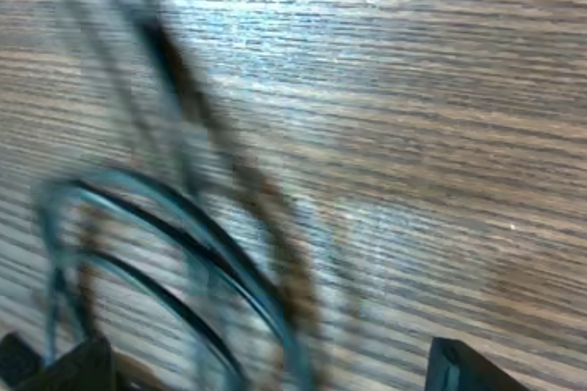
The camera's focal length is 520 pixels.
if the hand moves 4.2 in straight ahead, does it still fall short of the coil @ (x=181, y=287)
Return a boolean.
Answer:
false
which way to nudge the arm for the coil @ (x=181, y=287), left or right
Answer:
left
